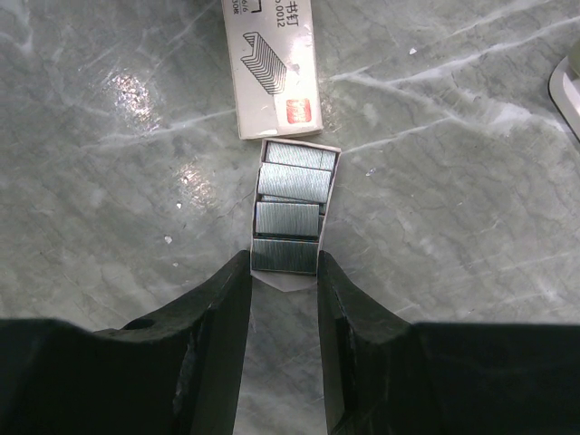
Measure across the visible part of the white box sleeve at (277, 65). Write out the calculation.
Physical size ≈ 3.0 cm
Edge pixels: (231, 70), (315, 62)
Size in pixels = √((315 − 231)² + (70 − 62)²) = 84 px
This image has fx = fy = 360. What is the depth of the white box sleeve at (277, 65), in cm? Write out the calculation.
Depth = focal length × physical size ÷ size in pixels = 360 × 3.0 ÷ 84 = 12.9 cm
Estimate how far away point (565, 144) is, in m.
0.145
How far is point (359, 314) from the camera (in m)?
0.083
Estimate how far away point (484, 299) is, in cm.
15.5
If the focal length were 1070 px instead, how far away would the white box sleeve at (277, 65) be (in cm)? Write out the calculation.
Depth = focal length × physical size ÷ size in pixels = 1070 × 3.0 ÷ 84 = 38.2 cm
